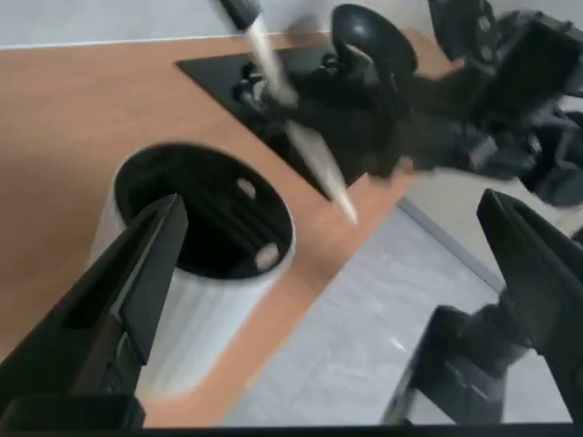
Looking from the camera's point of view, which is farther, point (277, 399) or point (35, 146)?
point (277, 399)

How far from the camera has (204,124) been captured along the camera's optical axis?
68.4cm

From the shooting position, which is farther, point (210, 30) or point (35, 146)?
point (210, 30)

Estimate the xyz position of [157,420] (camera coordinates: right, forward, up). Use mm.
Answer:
(-120, 350, -181)

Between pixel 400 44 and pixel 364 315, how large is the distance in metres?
1.13

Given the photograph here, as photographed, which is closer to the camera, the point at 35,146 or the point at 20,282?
the point at 20,282

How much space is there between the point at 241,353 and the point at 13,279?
234 mm

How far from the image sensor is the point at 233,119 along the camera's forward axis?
73.6 cm

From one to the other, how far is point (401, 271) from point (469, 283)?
0.65m

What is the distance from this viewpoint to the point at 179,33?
0.82 metres

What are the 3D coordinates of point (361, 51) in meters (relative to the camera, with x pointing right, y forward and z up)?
(0.189, 1.062, 0.454)

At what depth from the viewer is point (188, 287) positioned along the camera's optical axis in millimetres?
239

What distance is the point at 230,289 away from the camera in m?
0.25

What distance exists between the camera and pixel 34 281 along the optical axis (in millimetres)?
381

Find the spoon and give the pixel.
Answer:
(305, 143)

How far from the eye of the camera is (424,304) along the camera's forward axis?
2.03 meters

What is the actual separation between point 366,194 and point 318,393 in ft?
2.91

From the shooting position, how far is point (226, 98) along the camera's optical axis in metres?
0.77

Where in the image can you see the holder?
[191,334]
